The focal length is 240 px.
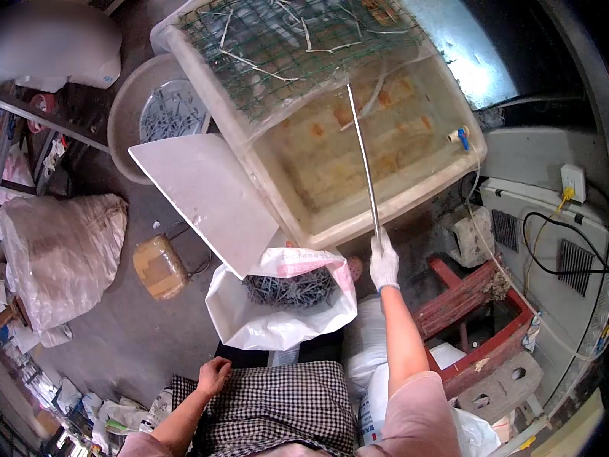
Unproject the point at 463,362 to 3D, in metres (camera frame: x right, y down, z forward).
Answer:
(0.562, 0.453, 0.571)

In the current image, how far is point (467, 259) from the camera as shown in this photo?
80.6 cm

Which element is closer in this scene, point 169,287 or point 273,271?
point 273,271

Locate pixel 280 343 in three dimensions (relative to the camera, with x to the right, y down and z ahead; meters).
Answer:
(-0.063, 0.317, 0.589)

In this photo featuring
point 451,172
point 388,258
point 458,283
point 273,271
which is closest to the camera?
point 388,258

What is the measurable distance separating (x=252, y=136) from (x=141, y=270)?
0.666 metres

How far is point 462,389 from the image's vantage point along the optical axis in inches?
23.95

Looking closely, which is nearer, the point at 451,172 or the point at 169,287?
the point at 451,172

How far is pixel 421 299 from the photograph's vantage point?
1.022 m

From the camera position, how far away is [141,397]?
54.49 inches

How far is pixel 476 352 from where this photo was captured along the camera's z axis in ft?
1.847

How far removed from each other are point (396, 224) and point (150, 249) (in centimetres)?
102.8

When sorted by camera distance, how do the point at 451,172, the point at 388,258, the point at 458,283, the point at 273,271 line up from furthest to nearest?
the point at 458,283 > the point at 451,172 > the point at 273,271 > the point at 388,258

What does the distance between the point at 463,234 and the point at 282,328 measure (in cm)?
76.7

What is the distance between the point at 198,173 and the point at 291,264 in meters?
0.328

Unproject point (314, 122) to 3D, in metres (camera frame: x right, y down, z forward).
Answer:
(0.039, -0.391, 0.800)

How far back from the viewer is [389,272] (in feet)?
1.621

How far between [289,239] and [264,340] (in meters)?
0.322

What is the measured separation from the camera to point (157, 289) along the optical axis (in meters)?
0.765

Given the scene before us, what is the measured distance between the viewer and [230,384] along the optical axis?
0.478 meters

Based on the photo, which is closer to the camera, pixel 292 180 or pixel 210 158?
pixel 210 158

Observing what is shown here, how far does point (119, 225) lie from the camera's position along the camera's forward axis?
93.5cm

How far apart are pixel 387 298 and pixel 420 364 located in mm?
161
